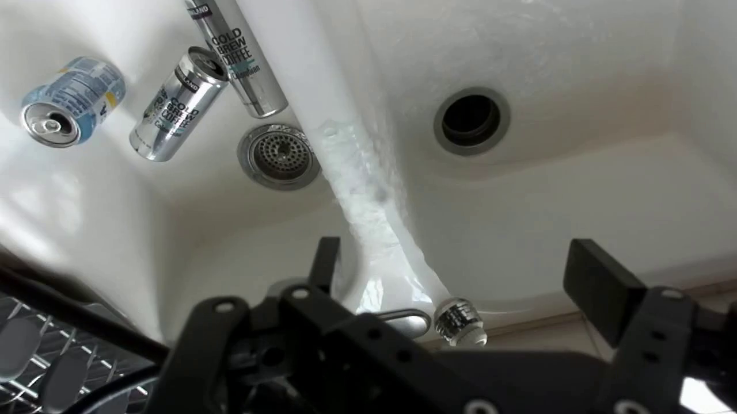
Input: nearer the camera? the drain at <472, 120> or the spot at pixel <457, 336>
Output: spot at pixel <457, 336>
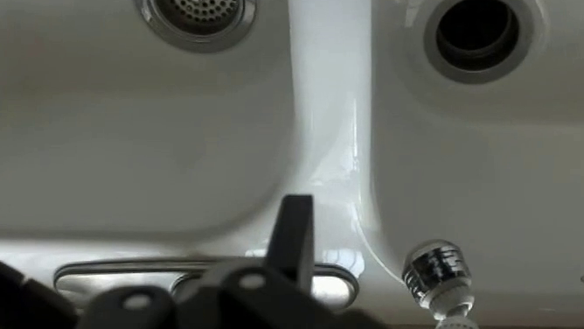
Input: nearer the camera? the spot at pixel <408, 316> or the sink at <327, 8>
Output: sink at <327, 8>
